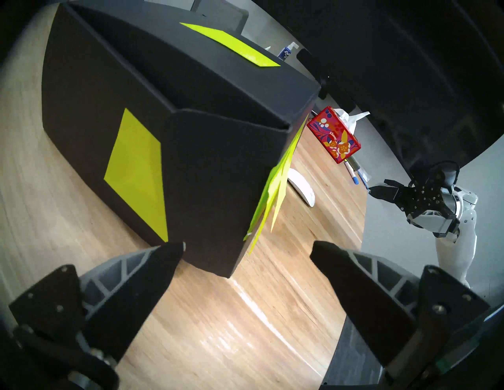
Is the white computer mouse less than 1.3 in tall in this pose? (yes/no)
Yes
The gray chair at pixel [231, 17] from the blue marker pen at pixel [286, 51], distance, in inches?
15.0
